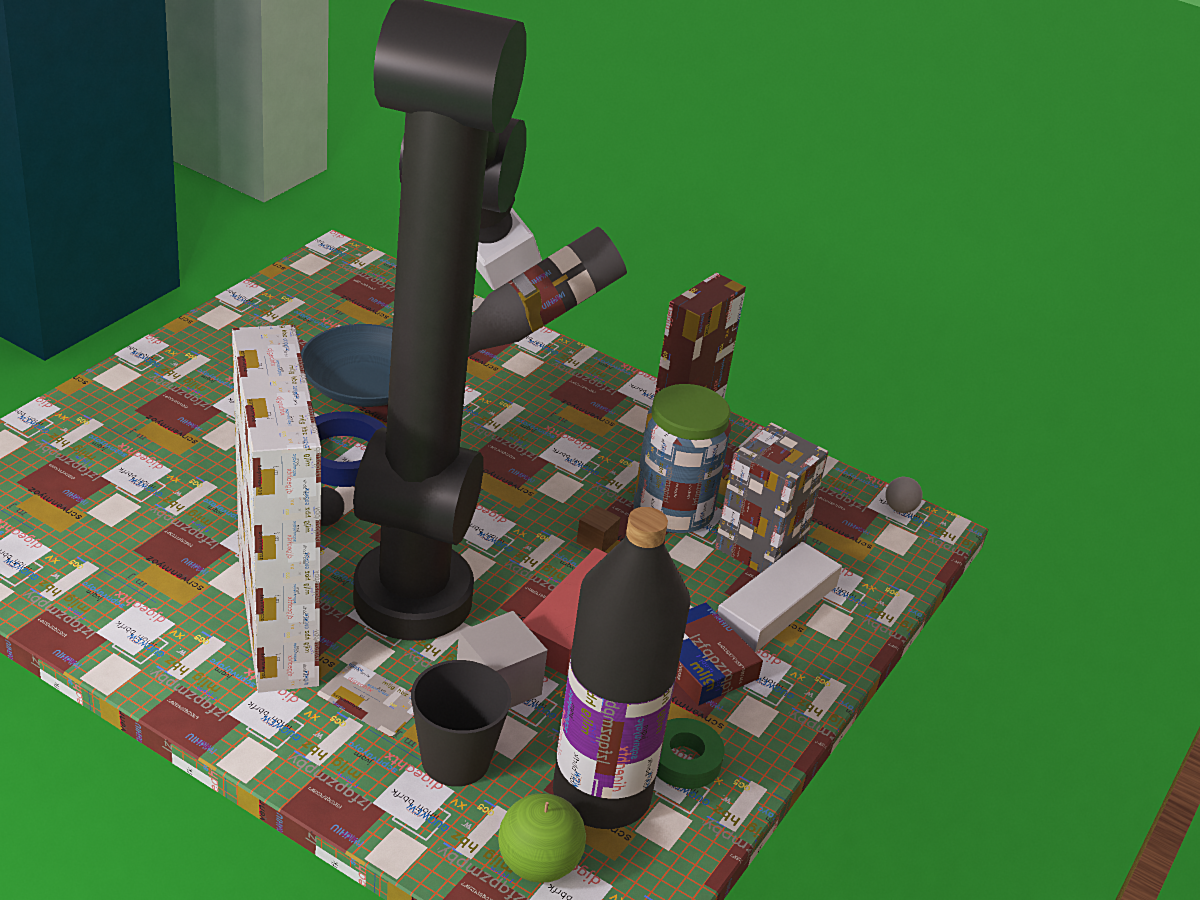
**Estimate the distance from the camera to the box at pixel (x=278, y=505). I need it in metres. Leave out the unit.**
1.4

**Estimate the distance from the camera to the jar at pixel (x=683, y=455). I need it in metres. Leave out the unit.**
1.7

**Please report the distance between the lens and the ball at pixel (x=903, y=494). I need it in metres. Leave out the unit.**
1.8

**Checking: how far is the block at pixel (x=507, y=654) from my camera right now (metres)? Leave out the unit.**
1.5

**Depth comparison between point (x=487, y=41) and point (x=560, y=674): which is farther?**
point (x=560, y=674)

**Point (x=509, y=237) and point (x=983, y=575): how much farther off is the second one (metres)? Leave out the unit.**
1.4

**What's the depth to point (x=771, y=589) (metres)? Leave out the unit.**
1.6

